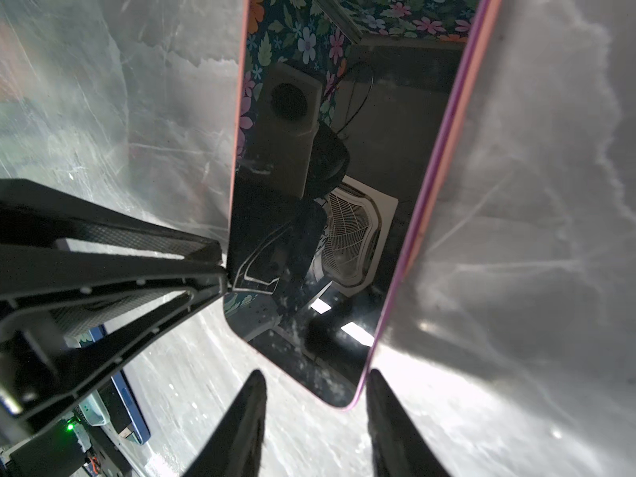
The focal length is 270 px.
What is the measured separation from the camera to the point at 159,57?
0.124 metres

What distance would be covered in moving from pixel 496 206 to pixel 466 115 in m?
0.025

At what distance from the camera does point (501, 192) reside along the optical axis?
0.248 feet

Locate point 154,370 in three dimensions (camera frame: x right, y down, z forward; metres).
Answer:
(-0.136, 0.103, 0.221)

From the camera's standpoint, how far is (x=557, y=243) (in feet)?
0.240

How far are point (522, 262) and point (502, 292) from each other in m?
0.010

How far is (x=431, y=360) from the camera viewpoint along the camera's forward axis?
10.0cm

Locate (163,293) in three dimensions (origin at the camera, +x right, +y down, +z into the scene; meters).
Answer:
(-0.065, 0.022, 0.111)

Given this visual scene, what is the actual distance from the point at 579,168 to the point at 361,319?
0.244 feet

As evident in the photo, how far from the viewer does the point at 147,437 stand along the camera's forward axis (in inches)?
10.41

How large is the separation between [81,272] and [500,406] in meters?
0.145

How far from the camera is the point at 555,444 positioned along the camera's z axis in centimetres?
8.8

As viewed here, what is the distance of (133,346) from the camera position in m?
0.097

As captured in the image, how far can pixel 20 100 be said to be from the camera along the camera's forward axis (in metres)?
0.210

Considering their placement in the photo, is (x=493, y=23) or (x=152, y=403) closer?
(x=493, y=23)

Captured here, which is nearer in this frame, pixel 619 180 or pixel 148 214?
pixel 619 180

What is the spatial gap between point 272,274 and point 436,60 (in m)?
0.089

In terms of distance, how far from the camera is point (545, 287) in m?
0.077

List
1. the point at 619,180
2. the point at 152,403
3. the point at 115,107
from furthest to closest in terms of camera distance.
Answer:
1. the point at 152,403
2. the point at 115,107
3. the point at 619,180

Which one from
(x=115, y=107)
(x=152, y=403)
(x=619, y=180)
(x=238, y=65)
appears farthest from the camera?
(x=152, y=403)

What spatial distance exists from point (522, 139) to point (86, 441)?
1.656ft

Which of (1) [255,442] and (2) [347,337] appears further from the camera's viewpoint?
(2) [347,337]

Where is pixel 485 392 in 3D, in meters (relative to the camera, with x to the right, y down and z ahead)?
(0.057, 0.049, 0.094)
